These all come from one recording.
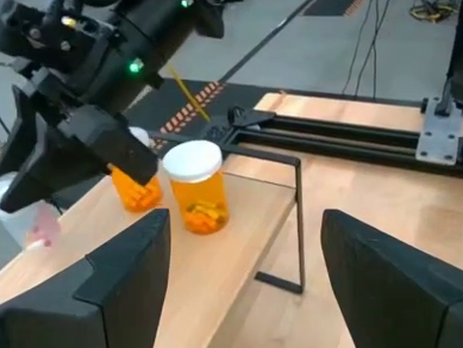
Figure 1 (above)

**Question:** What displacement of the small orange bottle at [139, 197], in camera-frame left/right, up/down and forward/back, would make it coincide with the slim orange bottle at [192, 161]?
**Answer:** Right by 5.0 cm, then up by 3.2 cm, then back by 5.8 cm

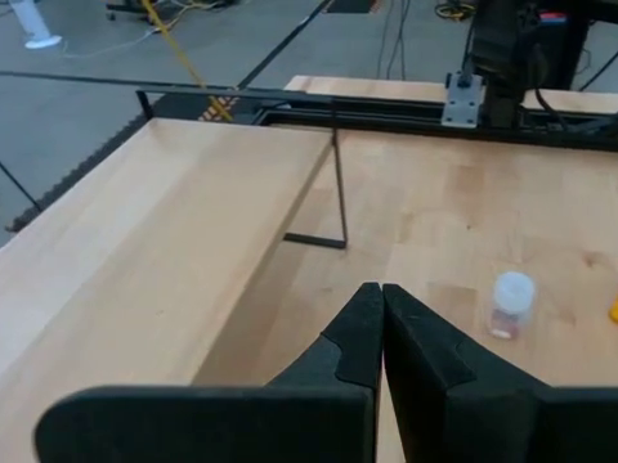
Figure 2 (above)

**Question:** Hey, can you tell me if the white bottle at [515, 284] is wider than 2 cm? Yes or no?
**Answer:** Yes

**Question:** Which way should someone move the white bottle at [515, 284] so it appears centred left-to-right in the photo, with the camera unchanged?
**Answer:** Left

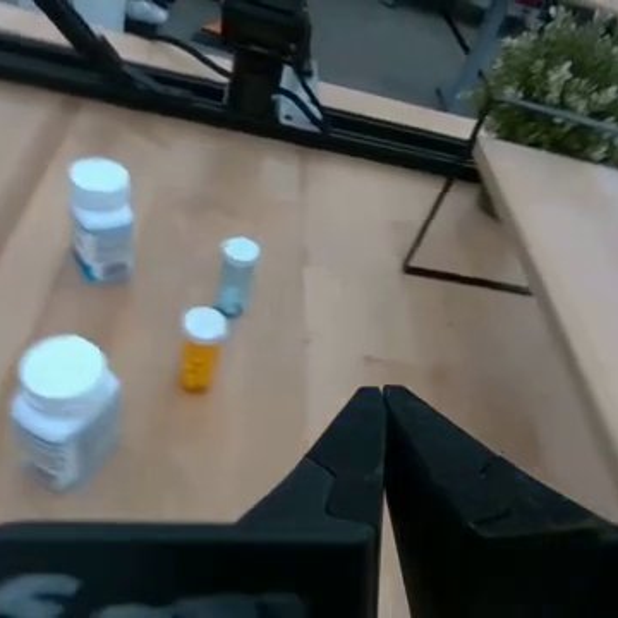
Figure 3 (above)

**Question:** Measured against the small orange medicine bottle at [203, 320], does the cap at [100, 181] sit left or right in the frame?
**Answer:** Left

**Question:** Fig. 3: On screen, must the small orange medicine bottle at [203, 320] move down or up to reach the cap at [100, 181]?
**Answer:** Up

